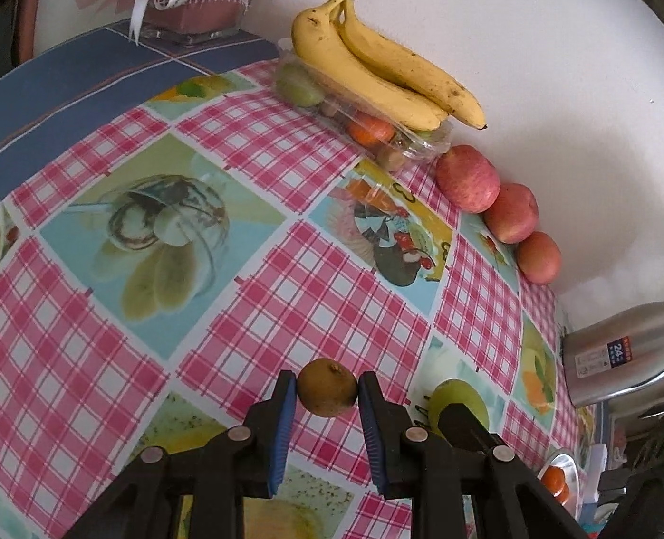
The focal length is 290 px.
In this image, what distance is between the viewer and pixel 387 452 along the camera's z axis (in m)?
0.066

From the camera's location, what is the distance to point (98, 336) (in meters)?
0.104

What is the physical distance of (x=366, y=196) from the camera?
0.761 feet

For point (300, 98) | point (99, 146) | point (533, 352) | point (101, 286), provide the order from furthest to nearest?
1. point (533, 352)
2. point (300, 98)
3. point (99, 146)
4. point (101, 286)

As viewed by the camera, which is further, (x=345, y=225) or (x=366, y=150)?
(x=366, y=150)

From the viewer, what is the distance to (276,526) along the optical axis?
0.100 m

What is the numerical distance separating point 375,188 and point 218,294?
162mm

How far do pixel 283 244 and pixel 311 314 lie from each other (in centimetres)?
4.7

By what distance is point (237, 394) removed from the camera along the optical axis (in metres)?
0.126

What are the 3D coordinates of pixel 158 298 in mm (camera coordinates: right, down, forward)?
(-87, 13, 128)

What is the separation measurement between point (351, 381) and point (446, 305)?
0.462 ft

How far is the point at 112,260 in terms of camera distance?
4.80 inches

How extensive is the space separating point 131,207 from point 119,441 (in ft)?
0.416

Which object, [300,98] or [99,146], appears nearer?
[99,146]

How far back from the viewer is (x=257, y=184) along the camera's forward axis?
0.187m

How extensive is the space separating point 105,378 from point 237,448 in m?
0.087

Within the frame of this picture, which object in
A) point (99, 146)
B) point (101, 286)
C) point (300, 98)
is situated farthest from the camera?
point (300, 98)

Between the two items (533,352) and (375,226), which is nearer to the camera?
(375,226)

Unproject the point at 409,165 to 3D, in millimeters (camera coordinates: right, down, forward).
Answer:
(76, -104, 268)

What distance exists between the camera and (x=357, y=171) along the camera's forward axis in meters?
0.245

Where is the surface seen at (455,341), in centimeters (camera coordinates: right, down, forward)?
(9.8, 5.5, 21.2)

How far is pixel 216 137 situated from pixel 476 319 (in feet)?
0.850

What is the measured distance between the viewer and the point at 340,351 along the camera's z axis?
163 millimetres
